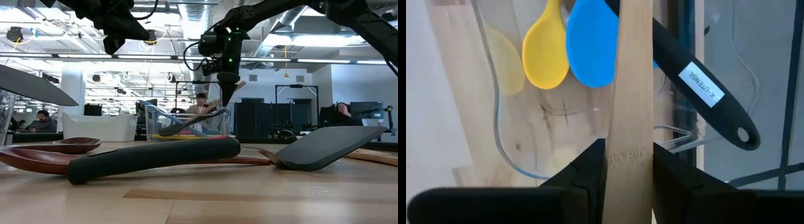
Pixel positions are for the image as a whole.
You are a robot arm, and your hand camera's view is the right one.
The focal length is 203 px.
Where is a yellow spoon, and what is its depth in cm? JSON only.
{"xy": [545, 57], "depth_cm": 18.7}
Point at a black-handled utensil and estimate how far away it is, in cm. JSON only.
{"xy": [704, 87], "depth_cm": 12.5}
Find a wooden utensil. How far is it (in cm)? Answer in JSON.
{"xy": [632, 74], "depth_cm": 9.5}
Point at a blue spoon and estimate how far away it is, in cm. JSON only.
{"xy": [591, 43], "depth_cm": 18.1}
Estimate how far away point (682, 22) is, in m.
0.216
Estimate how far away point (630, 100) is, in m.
0.090
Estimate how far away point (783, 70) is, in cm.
137.8
